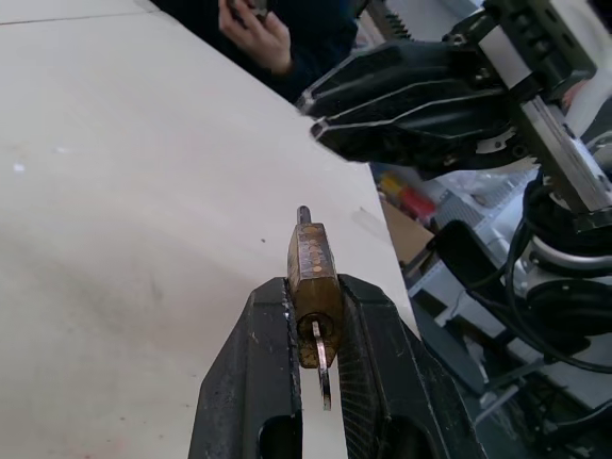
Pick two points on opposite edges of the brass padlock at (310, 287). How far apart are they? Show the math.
True size ≈ 1.0 cm
Endpoints: (290, 291), (338, 284)
Size in the image = √((338 - 290)² + (291 - 284)²) = 49 px
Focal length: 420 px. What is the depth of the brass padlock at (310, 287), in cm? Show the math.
Depth = focal length × true size / size in the image = 420 × 1.0 / 49 = 8.6 cm
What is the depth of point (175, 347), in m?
0.18
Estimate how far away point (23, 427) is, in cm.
12.5
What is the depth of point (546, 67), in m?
0.12
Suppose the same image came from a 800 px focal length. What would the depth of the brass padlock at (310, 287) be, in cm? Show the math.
Depth = focal length × true size / size in the image = 800 × 1.0 / 49 = 16.3 cm
